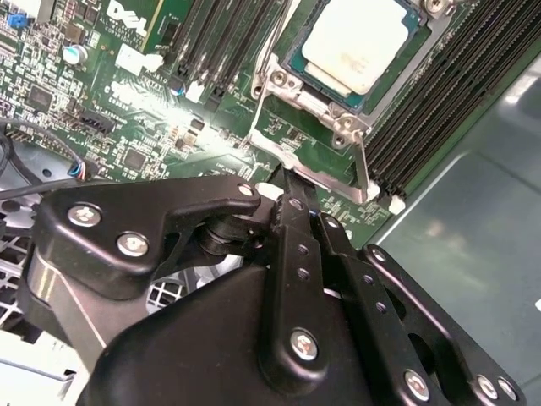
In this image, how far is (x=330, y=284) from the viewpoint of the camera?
0.333 ft

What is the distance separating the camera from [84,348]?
63mm

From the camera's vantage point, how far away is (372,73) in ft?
0.569

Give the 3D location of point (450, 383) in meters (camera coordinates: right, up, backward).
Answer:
(0.046, -0.046, -0.084)

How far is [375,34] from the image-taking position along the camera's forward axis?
0.165 m

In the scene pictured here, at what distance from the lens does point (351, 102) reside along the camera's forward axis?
183 millimetres

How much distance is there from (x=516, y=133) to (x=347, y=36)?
10.1cm

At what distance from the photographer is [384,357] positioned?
69 millimetres

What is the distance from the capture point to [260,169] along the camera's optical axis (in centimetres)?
20.9

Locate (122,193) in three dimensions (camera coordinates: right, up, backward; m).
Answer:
(-0.036, 0.002, -0.082)

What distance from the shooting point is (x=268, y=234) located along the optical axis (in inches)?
4.56

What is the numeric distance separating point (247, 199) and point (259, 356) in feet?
0.188

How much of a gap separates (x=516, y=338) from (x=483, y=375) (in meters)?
0.061

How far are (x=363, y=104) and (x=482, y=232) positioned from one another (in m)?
0.090

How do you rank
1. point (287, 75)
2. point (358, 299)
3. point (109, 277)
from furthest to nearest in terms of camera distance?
point (287, 75)
point (358, 299)
point (109, 277)

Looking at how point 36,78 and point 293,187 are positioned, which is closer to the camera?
point 293,187

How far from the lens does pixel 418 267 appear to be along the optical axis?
189mm

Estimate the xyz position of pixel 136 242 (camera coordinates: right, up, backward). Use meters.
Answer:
(-0.028, -0.009, -0.070)

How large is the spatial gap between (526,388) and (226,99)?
181 millimetres

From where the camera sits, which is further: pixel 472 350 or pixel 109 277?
pixel 472 350

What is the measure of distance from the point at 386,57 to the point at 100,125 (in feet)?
0.531

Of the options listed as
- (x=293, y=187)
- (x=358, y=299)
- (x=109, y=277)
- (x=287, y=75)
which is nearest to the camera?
(x=109, y=277)

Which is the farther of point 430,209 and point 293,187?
point 430,209
